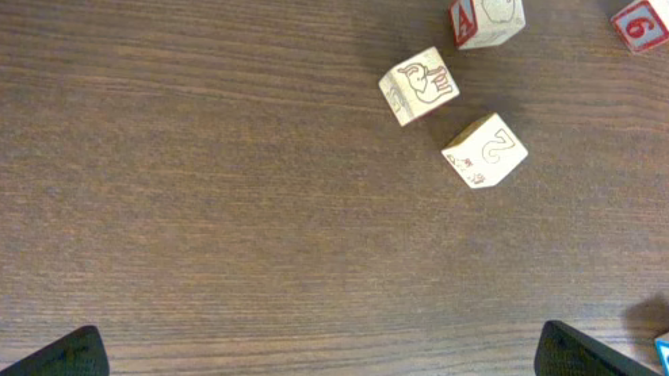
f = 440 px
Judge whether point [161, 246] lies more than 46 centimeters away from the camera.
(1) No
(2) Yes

(1)

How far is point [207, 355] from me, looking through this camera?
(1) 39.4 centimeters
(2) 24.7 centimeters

(2)

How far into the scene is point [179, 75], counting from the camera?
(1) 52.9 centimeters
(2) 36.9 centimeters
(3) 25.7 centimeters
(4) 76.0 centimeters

(3)

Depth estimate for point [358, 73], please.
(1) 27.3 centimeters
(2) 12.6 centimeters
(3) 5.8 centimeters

(1)

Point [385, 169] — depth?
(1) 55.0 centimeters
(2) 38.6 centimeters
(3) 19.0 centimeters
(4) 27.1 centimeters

(4)

